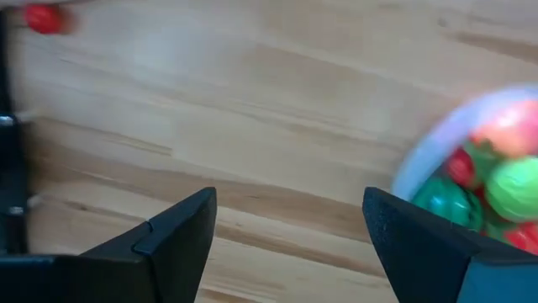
fingertips to the light green ball, forward component along the tool axis only?
(a) 3.4 inches (b) 1.7 inches
Answer:
a
How far must the jaws travel forward to reach the level of the small red cherry at <44, 18>?
(a) 11.6 inches (b) 3.8 inches (c) 6.6 inches
Answer:
c
Please give the horizontal and the vertical move that line up the jaws with the small red cherry at <44, 18>.
(a) left: 8.3 inches / up: 3.4 inches (b) right: 8.3 inches / down: 3.4 inches (c) left: 8.3 inches / down: 3.4 inches (d) right: 8.3 inches / up: 3.4 inches
Answer:
a
Which way is the light green ball from the gripper, left or right?
(a) right (b) left
Answer:
a
